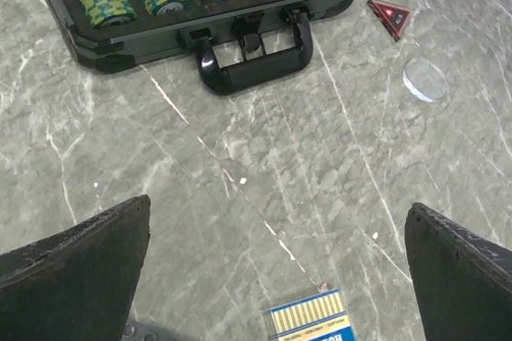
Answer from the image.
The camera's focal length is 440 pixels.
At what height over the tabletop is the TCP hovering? Approx. 23.9 cm
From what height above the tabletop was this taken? Approx. 37.4 cm
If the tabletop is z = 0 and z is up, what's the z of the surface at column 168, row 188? Approx. 0.0 cm
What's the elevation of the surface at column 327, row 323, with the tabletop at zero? Approx. 2.1 cm
